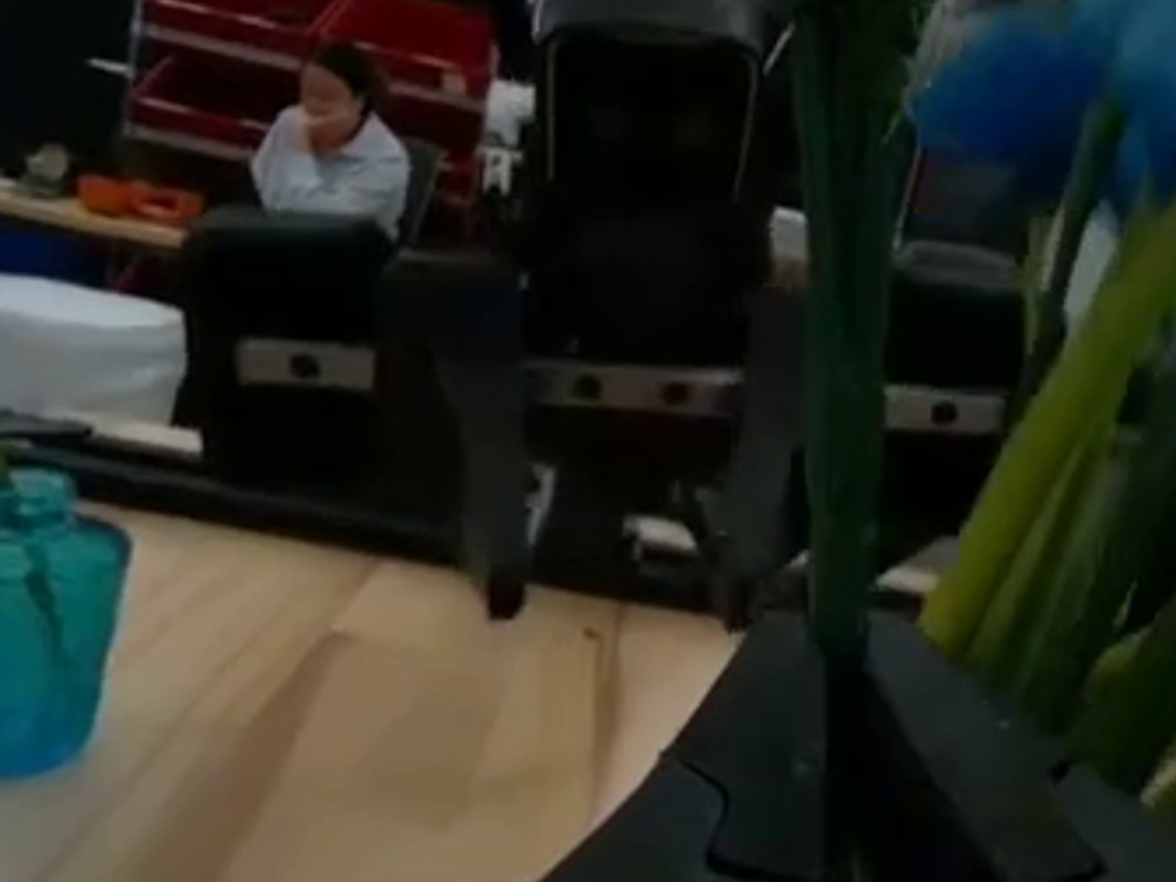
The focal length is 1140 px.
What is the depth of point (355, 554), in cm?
65.5
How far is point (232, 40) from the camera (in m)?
3.376
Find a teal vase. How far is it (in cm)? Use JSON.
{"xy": [8, 565], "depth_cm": 37.3}
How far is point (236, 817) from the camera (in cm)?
39.3
